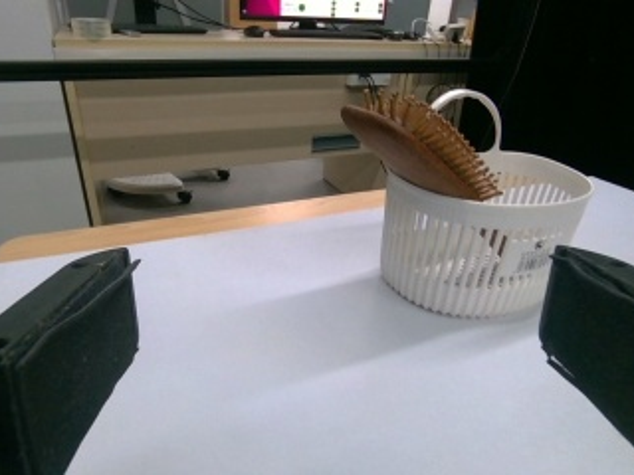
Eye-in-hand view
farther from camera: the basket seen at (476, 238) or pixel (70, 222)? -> pixel (70, 222)
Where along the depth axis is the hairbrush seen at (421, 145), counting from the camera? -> approx. 26.6cm
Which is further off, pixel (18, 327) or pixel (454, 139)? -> pixel (454, 139)
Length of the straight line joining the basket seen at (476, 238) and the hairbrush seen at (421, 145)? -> approx. 8.5cm
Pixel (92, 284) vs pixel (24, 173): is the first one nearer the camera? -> yes
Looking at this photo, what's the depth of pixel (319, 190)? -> approx. 217.3cm
